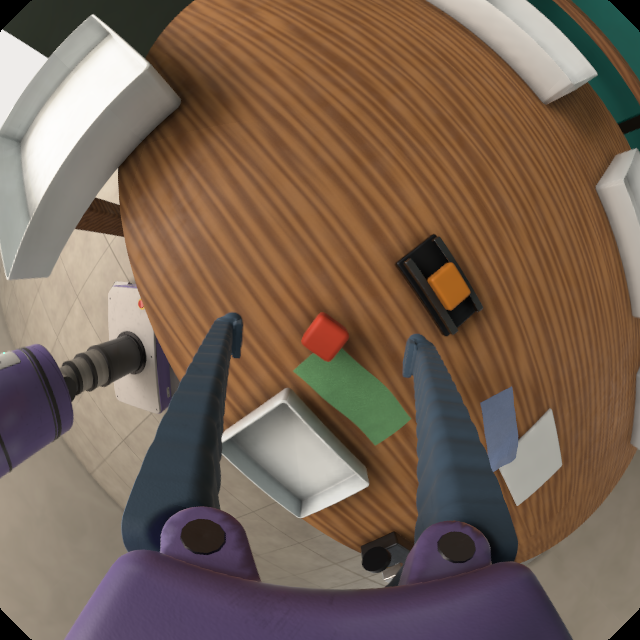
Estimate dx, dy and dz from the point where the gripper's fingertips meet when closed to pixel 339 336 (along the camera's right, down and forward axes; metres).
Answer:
(0.020, -0.005, 0.033)

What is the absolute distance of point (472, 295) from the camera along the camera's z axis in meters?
0.34

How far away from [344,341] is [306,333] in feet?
0.17

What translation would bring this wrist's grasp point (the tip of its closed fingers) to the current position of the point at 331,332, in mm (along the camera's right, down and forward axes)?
(10, -11, 33)

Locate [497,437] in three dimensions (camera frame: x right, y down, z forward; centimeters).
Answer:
(36.9, 24.4, 41.3)

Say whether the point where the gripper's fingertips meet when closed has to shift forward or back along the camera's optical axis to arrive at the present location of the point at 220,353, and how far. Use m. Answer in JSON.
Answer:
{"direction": "back", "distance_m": 0.135}

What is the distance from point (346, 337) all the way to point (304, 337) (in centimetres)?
5.5

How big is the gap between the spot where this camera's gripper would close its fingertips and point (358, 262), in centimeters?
14.0

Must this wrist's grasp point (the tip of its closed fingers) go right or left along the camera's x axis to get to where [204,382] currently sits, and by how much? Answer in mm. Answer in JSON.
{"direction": "left", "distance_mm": 61}

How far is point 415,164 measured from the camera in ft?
1.13

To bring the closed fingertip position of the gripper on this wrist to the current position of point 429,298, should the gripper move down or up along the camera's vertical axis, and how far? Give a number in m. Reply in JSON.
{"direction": "up", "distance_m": 0.057}

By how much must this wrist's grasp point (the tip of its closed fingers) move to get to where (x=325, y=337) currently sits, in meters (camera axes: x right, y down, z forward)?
(0.002, -0.004, 0.034)

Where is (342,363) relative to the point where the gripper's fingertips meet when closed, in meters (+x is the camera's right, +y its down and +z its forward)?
(0.029, 0.040, 0.090)

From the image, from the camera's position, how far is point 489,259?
36.3 cm

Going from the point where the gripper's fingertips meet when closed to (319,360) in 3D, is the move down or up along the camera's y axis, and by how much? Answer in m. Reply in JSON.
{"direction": "down", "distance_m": 0.035}

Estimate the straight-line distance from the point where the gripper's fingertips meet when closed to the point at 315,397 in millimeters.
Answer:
140

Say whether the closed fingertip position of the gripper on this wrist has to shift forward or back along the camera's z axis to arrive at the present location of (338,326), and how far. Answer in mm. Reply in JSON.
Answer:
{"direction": "forward", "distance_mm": 36}

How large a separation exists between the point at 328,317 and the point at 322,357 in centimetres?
5.4

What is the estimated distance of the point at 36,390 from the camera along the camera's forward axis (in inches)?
13.80

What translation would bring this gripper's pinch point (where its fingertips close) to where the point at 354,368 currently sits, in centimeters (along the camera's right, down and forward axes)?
(4.8, 4.8, 9.1)
